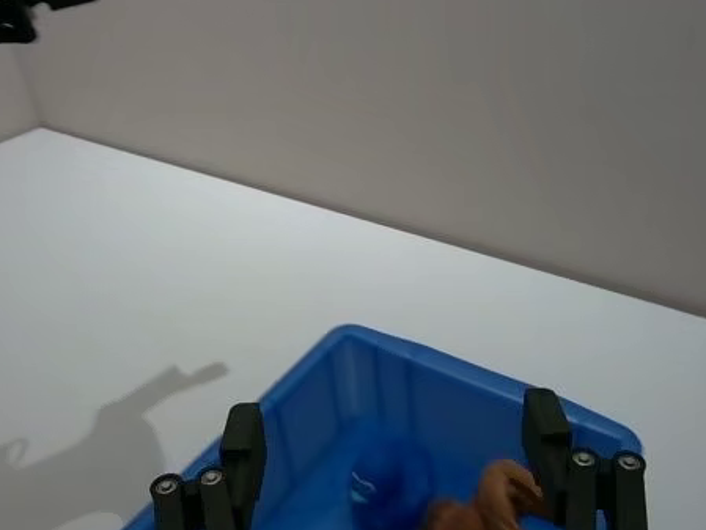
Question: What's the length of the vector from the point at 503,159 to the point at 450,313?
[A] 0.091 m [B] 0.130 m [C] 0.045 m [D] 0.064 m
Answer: B

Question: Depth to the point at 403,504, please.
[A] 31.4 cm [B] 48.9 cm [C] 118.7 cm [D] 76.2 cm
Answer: A

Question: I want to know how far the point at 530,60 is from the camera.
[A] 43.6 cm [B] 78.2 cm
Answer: A

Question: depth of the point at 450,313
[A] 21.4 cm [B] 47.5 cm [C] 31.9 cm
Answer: B

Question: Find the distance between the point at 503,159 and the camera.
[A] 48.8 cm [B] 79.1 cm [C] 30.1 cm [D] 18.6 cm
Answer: A

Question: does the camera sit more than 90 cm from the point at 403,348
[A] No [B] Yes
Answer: A

